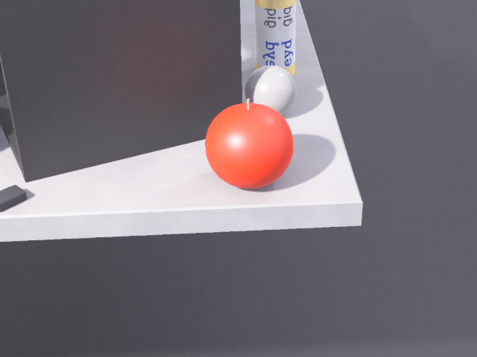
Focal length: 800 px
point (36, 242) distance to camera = 175.0cm.
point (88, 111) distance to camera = 77.3cm.
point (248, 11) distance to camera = 116.5cm.
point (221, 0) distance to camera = 77.7cm.
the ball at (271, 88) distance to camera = 84.7cm.
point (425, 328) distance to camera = 149.4cm.
